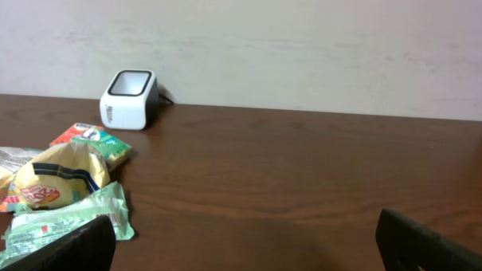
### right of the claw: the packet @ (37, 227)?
nope

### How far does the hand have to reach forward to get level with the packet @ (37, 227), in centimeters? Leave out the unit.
13.0

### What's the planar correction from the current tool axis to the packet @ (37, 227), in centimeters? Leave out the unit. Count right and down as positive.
-20.9, 11.8

